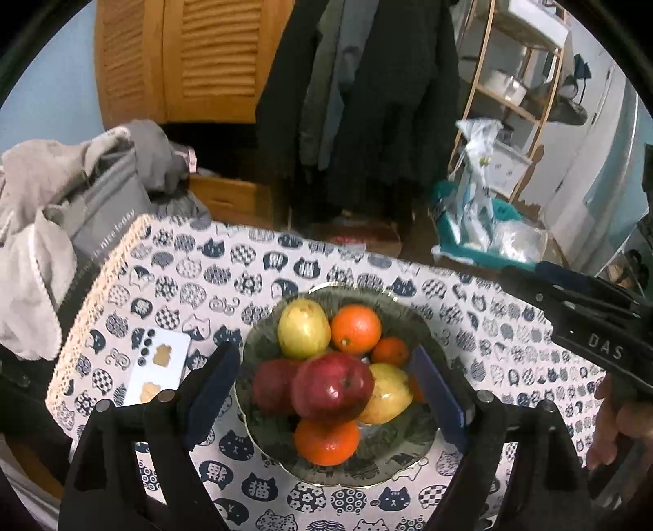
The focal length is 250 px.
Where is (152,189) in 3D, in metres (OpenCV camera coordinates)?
(-0.472, -0.237, 0.541)

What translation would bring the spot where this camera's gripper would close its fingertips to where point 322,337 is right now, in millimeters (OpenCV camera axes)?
(-2, 33, 142)

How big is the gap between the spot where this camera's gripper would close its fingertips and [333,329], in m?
0.169

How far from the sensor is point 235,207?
80.4 centimetres

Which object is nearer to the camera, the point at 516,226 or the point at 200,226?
the point at 200,226

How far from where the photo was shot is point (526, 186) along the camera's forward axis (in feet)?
4.306

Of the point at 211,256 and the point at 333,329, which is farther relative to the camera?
the point at 211,256

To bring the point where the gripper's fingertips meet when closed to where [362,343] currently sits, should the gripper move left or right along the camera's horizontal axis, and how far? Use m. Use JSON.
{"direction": "right", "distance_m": 0.044}

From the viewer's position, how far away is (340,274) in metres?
0.380

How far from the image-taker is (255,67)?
43.7cm

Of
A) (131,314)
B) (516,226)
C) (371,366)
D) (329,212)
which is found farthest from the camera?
(329,212)

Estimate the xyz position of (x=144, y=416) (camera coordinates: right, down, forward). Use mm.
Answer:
(-59, 46, 56)

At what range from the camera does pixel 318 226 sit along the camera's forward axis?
830 mm

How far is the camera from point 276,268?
0.371 m

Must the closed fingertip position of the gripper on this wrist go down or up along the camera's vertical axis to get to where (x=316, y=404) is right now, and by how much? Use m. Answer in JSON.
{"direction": "down", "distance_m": 0.069}

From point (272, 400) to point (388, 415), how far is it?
11.9 centimetres

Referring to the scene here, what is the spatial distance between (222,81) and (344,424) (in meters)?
0.759

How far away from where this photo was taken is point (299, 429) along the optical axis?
0.220 meters

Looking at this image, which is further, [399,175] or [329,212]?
[329,212]

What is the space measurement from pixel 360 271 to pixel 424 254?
1.049ft

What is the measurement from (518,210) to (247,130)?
6.359ft

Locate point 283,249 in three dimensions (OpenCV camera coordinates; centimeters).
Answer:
(-6.4, -4.1, 38.7)

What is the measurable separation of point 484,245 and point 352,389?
561mm

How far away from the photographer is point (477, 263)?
1.734 ft

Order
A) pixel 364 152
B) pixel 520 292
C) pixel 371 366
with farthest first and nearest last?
pixel 364 152 > pixel 371 366 > pixel 520 292

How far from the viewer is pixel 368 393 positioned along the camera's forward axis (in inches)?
7.80

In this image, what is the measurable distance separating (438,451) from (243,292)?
0.341 metres
